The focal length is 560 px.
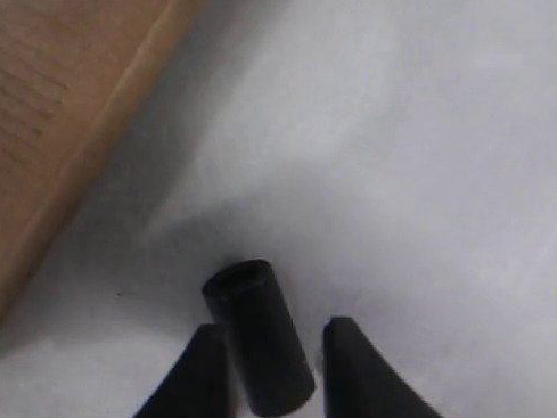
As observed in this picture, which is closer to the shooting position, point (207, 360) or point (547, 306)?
point (207, 360)

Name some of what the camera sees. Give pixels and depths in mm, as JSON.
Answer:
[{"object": "smooth black tubular sleeve", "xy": [255, 328], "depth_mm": 109}]

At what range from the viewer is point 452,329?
0.13m

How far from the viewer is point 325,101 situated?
11.0 cm

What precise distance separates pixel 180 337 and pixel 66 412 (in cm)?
2.7

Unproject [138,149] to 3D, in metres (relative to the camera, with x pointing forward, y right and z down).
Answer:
(0.103, -0.026, -0.011)

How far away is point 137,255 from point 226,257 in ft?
0.06

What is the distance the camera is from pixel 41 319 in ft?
0.35

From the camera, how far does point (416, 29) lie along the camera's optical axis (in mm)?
110

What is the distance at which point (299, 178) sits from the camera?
11.3 cm

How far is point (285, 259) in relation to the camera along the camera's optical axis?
0.376 feet

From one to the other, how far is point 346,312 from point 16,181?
2.80 inches

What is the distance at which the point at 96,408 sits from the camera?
0.11 m

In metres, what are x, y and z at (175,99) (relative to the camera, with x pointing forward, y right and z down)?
(0.104, -0.019, -0.021)

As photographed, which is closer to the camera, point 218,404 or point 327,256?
point 218,404

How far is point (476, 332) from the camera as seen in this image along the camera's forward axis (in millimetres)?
131

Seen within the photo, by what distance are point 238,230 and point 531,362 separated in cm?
7.8
